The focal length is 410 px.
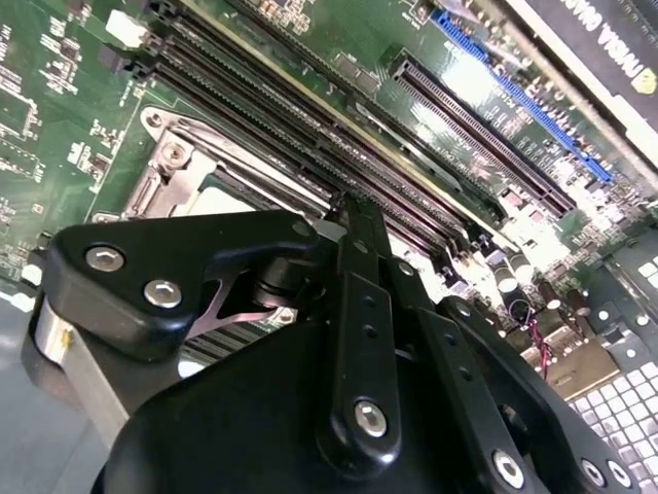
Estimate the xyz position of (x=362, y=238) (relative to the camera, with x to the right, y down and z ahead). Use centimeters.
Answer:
(1.1, -0.2, 13.3)

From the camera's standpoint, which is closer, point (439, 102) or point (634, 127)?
point (634, 127)

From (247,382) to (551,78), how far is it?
0.247 ft

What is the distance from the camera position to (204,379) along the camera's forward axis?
6.7cm

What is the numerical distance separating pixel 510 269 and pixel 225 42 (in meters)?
0.15

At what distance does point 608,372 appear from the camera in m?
0.18

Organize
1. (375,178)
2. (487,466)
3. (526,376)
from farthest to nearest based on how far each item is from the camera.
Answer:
1. (375,178)
2. (526,376)
3. (487,466)

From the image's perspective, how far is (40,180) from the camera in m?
0.17

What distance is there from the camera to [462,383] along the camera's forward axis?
8.1 centimetres

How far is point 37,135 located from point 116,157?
0.03 metres

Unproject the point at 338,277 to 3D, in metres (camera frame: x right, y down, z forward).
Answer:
(0.003, 0.008, 0.101)

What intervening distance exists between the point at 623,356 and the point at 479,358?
0.375ft

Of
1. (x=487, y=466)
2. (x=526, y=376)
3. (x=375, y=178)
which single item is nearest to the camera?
(x=487, y=466)

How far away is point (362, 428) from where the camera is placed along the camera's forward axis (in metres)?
0.06

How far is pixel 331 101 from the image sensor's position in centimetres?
13.5

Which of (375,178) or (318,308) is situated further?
(375,178)

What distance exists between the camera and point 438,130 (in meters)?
0.15

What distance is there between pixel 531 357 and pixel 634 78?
161mm

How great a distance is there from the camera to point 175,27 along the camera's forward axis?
0.415ft

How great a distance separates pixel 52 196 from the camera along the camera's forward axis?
0.17 m

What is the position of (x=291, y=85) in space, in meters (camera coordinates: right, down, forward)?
(-0.012, -0.054, 0.139)

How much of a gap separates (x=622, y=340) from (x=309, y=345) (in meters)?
0.16

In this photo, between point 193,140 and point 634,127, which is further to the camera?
point 193,140
